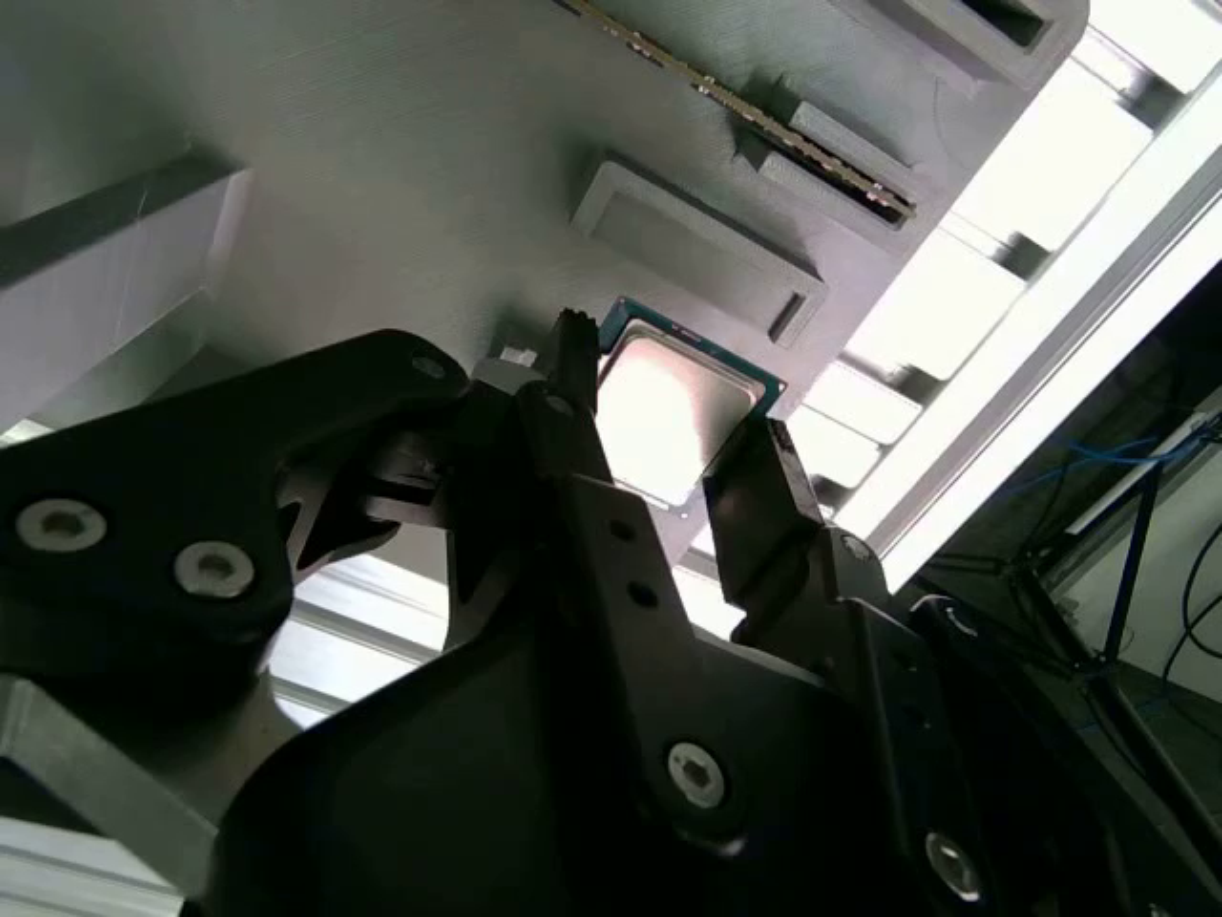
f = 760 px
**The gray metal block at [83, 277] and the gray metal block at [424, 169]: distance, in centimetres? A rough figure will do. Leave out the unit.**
7

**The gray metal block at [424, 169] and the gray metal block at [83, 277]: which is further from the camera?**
gray metal block at [424, 169]

